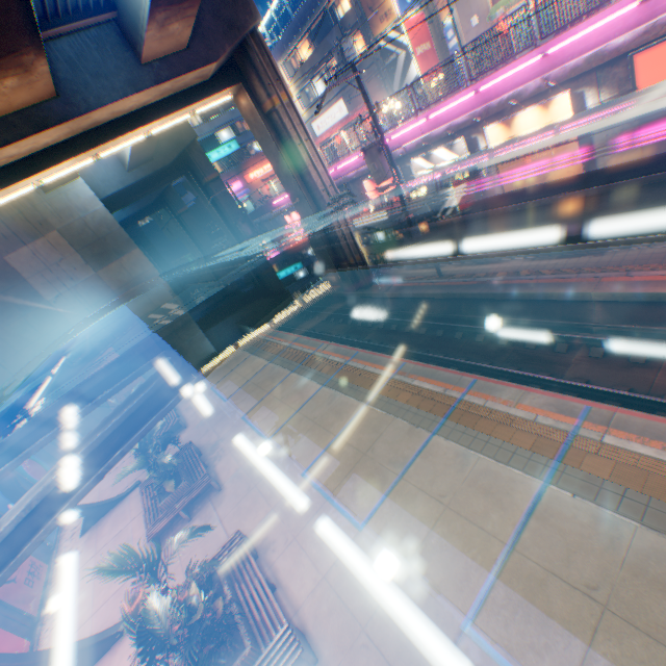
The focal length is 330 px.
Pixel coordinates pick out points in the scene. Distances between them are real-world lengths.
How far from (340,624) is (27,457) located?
727 cm

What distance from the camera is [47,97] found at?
1148 cm

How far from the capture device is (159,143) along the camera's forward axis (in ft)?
83.1

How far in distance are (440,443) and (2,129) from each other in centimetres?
1708

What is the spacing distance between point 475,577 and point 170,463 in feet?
32.2

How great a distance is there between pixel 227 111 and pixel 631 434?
180 ft

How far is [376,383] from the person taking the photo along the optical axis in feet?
42.0

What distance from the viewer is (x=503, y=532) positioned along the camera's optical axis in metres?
6.76

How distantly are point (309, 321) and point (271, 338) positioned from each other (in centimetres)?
375

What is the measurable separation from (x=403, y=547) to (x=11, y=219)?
2523 cm

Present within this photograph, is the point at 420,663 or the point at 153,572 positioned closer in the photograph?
the point at 420,663

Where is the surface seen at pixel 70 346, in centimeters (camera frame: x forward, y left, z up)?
(809, 639, -32)

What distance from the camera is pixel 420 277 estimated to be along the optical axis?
18391 millimetres

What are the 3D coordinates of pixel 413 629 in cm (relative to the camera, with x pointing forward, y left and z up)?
(624, -151, -555)

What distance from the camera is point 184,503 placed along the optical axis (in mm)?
11812

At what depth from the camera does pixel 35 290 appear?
64.2 ft

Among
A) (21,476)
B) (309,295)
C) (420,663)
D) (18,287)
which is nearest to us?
(420,663)

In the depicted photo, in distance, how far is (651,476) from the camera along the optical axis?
6.30 meters

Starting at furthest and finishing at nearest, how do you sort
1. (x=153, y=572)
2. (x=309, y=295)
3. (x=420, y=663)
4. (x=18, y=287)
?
(x=309, y=295) → (x=18, y=287) → (x=153, y=572) → (x=420, y=663)

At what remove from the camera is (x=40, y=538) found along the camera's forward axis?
241 cm

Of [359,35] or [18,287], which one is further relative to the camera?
[359,35]

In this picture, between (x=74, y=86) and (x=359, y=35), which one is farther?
(x=359, y=35)

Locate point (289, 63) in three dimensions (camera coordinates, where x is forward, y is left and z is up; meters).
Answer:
(35.31, 4.58, 28.53)
